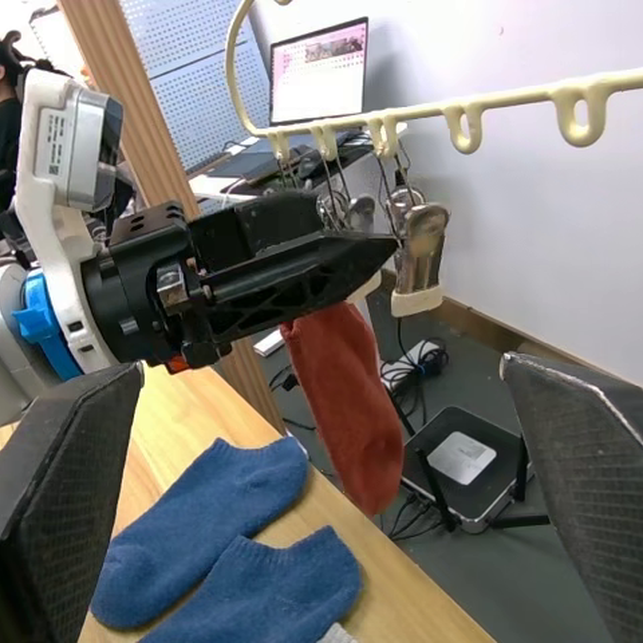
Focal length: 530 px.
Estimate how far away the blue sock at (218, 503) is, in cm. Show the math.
Actual size: about 18.9 cm
Opposite edges: (95, 616), (291, 438)
Size in the image = sqrt((291 - 95)^2 + (616 - 438)^2) = 265 px
Distance = focal length * actual size / size in the image = 530 * 18.9 / 265 = 37.8 cm
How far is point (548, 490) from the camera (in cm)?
9.1
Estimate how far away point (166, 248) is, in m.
0.191
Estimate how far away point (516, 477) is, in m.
1.055
